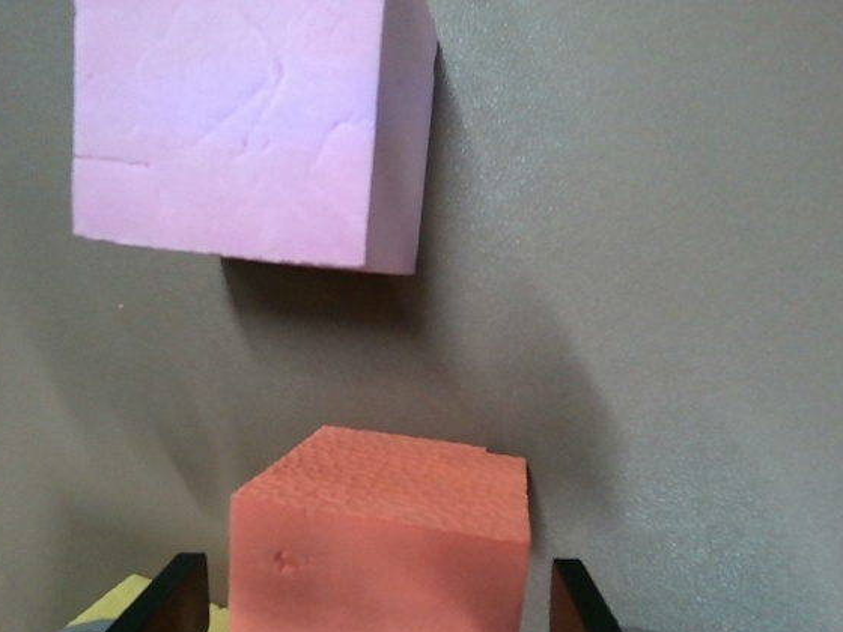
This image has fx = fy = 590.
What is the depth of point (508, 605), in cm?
10.9
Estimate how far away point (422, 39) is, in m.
0.132
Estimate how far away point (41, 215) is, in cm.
18.0
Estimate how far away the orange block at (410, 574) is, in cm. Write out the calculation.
Real span ≈ 5.8 cm
Edge pixels: (231, 574), (526, 574)
Span in pixels = 526 - 231 = 295 px
Distance from the camera = focal length * real span / span in pixels = 590 * 5.8 / 295 = 11.6 cm
